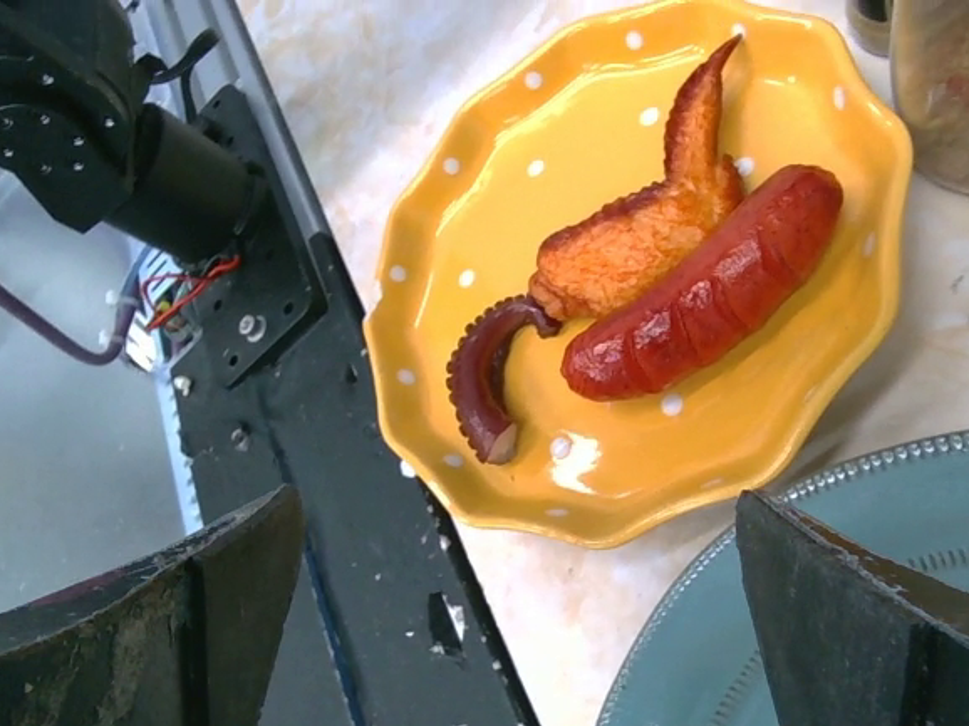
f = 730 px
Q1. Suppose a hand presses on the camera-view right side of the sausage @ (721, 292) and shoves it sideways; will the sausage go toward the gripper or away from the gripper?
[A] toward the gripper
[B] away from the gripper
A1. A

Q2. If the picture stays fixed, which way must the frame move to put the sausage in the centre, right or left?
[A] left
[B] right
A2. B

